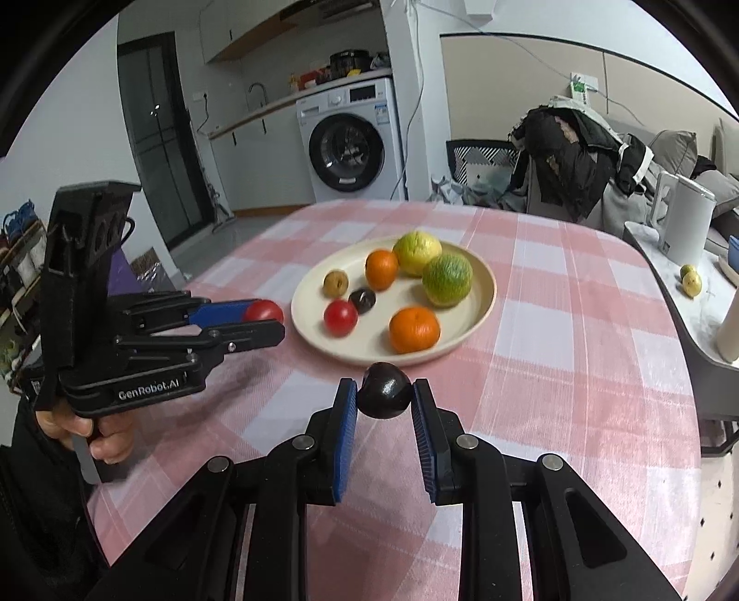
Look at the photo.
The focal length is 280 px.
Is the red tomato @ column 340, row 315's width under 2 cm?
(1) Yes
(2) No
2
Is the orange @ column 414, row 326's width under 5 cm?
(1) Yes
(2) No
1
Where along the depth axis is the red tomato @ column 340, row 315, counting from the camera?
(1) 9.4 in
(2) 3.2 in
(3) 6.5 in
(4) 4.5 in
1
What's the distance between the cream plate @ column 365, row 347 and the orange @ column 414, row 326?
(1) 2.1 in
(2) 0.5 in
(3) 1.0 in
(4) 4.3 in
1
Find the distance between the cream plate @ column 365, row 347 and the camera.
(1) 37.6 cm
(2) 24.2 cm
2
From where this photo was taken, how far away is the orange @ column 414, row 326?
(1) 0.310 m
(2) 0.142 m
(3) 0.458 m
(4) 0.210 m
4
